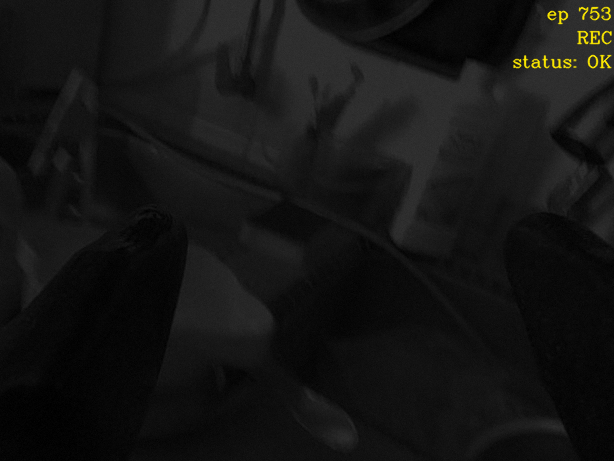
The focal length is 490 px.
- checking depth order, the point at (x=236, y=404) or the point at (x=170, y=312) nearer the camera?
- The point at (x=170, y=312).
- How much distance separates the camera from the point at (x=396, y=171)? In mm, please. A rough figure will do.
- ~567 millimeters.
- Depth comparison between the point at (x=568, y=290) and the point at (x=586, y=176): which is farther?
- The point at (x=586, y=176).
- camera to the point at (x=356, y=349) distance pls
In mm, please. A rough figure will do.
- ~509 millimeters.
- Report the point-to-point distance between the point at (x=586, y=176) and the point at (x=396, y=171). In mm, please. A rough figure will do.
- ~204 millimeters.
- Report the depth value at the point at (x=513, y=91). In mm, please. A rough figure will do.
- ~582 millimeters.
